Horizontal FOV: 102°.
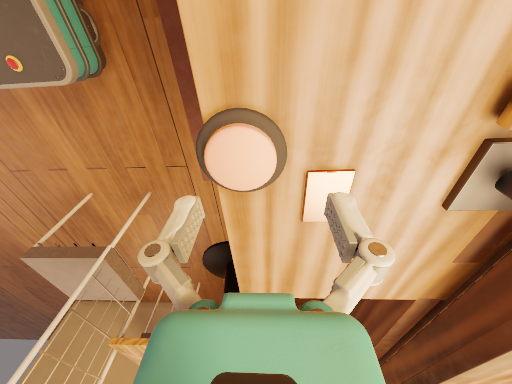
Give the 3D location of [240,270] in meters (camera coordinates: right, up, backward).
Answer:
(-0.031, -0.156, -0.414)

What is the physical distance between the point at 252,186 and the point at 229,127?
0.248 feet

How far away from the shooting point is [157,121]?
3.626 feet

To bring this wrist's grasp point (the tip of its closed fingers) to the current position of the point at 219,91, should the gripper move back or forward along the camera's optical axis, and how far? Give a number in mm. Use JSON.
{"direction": "forward", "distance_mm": 92}

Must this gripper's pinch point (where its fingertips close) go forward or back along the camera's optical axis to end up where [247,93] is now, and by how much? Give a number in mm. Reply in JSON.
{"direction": "forward", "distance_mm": 92}

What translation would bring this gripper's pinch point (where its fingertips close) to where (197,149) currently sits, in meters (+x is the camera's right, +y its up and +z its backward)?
(-0.072, 0.056, -0.123)

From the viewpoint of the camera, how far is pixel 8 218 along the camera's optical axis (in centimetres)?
163.8

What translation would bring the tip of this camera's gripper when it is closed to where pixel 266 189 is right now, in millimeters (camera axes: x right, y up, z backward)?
(10, 10, -166)

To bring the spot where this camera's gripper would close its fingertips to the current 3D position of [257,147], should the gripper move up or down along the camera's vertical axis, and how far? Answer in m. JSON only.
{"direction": "up", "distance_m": 0.054}

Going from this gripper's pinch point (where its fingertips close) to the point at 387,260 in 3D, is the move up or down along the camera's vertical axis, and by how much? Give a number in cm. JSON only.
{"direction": "down", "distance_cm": 1.9}

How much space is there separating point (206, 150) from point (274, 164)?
77 millimetres

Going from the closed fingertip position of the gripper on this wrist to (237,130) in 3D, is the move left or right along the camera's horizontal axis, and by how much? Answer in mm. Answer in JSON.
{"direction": "left", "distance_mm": 23}

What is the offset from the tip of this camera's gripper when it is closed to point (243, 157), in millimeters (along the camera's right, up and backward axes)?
(-18, 45, -111)

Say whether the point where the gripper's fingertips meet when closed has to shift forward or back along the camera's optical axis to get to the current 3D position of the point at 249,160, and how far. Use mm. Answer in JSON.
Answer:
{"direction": "forward", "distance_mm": 113}

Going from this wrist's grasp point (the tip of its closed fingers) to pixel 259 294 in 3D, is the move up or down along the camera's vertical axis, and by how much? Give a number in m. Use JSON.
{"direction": "down", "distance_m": 0.024}

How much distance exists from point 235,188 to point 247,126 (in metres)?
0.08

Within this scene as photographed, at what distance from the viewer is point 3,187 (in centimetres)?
143.9

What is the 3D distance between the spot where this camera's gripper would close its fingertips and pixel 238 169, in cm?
12.7

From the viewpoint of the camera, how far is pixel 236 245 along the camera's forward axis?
0.36m

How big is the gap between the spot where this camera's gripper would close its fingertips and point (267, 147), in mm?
117
